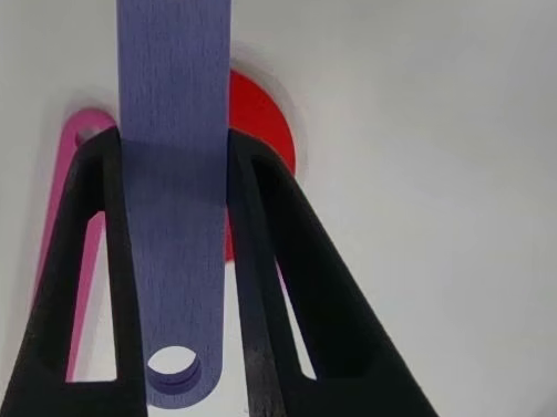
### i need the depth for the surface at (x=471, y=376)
Around 27.8 cm.

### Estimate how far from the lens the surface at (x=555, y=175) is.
Around 25.7 cm.

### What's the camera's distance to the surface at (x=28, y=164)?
Maybe 21.4 cm.

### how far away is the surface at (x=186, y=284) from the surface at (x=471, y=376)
Approximately 17.7 cm.

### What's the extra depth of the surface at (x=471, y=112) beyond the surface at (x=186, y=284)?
I'd say 11.2 cm.

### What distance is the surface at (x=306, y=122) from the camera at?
It's roughly 23.0 cm from the lens.

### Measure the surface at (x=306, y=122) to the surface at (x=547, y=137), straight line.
They're about 7.9 cm apart.

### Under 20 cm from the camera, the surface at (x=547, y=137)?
No

